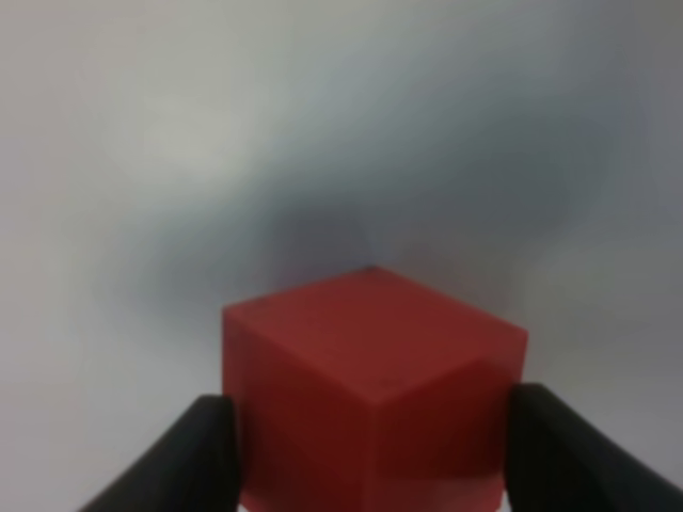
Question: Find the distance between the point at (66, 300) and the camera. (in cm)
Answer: Estimated at 15.3 cm.

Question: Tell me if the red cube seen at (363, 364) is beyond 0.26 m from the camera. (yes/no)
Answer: No

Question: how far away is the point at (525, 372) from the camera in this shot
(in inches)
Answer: The camera is 6.3 in from the point at (525, 372).

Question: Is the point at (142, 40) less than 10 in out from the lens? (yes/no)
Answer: Yes

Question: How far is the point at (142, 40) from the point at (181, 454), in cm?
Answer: About 8.3 cm apart.

